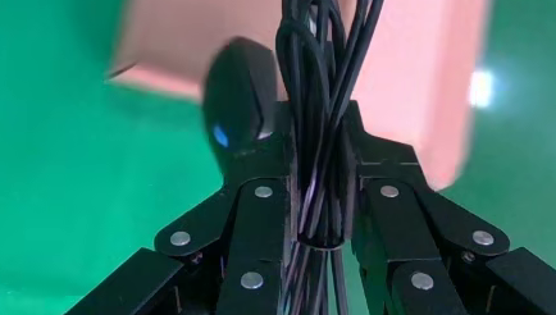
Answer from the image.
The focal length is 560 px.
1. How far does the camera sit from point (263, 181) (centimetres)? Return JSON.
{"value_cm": 11.8}
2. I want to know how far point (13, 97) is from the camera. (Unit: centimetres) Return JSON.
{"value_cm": 39.1}
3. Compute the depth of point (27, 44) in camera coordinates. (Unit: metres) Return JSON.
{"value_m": 0.392}
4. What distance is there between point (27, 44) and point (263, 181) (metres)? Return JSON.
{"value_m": 0.336}
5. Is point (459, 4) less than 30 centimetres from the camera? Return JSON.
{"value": false}
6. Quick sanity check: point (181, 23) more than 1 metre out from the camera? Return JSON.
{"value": false}
